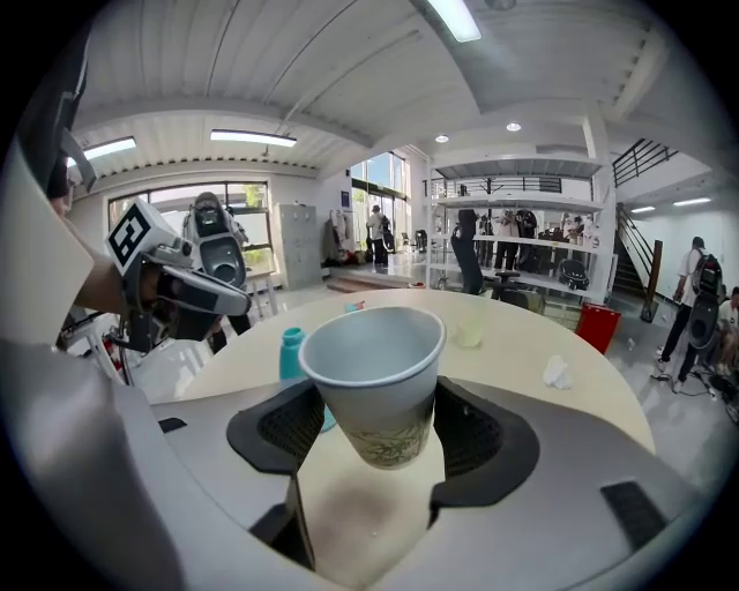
Does point <343, 449> sit beyond the 0.1 m mark from the camera? True or false?

True.

Does point <361, 211> sit beyond the 4 m mark from the camera? True or false?

True.

Does point <337, 185> sit beyond the 6 m mark from the camera? True or false?

False.

Does point <461, 253> sit beyond the 3 m mark from the camera? True or false?

False.

Does point <475, 164> sit beyond the 0.76 m mark from the camera? True or false?

True.

